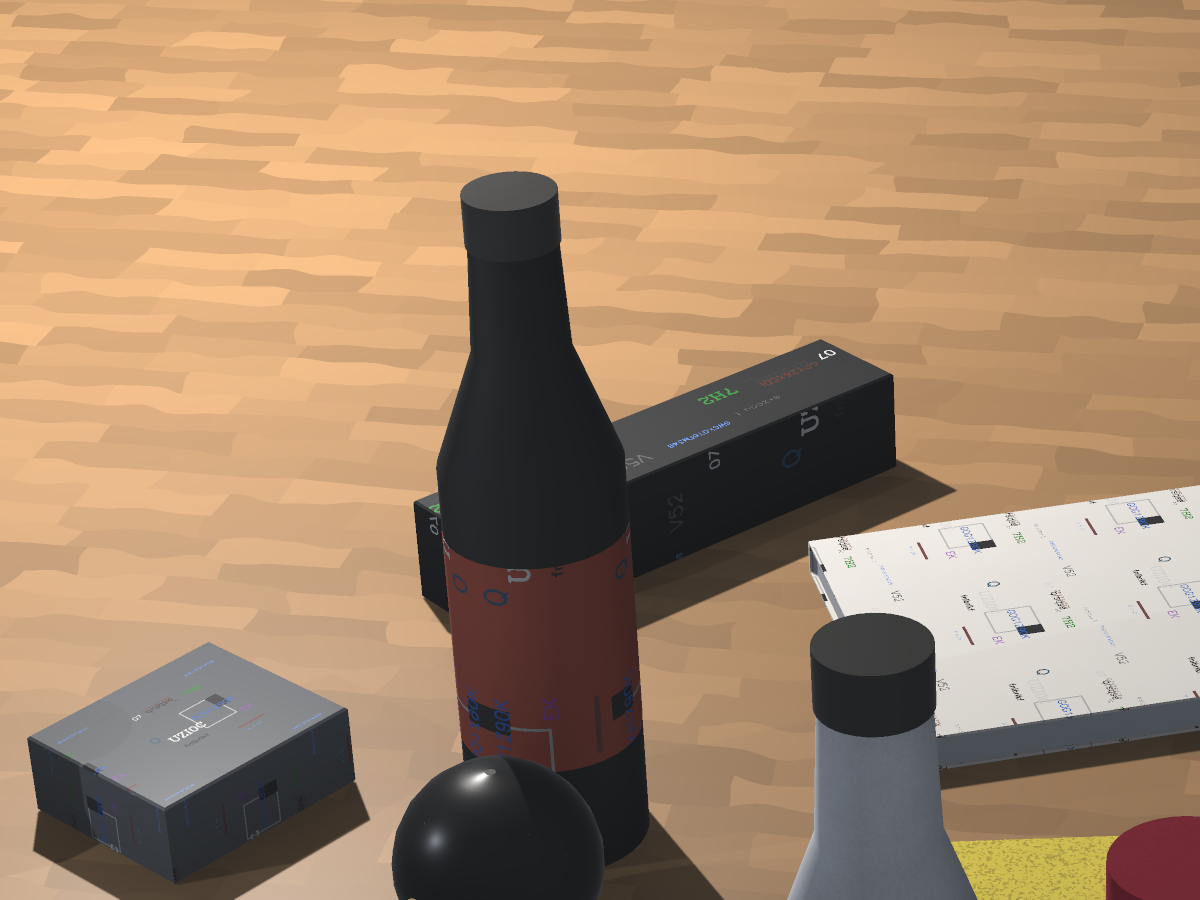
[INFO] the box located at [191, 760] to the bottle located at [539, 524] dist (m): 0.16
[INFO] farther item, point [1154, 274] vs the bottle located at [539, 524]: point [1154, 274]
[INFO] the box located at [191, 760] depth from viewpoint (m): 1.28
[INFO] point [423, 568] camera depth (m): 1.42
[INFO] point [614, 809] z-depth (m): 1.26
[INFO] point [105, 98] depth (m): 1.89
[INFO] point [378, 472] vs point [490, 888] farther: point [378, 472]
